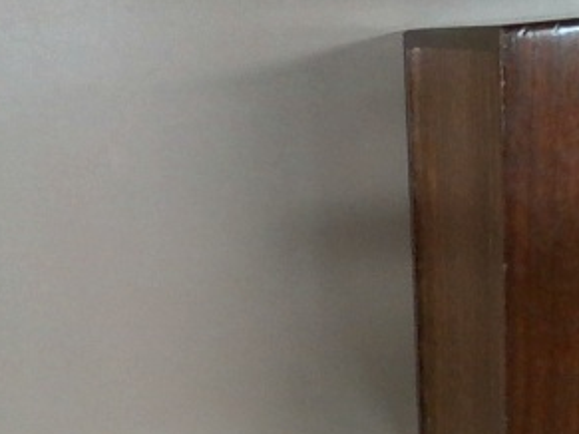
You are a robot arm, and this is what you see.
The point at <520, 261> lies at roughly 383 mm from the camera.
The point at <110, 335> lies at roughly 601 mm from the camera.
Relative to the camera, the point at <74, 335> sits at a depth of 599 mm.
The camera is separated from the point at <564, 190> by 376 mm.
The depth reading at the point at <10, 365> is 601 mm.
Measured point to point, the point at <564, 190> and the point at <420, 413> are 297 mm apart.
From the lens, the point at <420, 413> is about 621 mm away.
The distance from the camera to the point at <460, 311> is 472 mm.
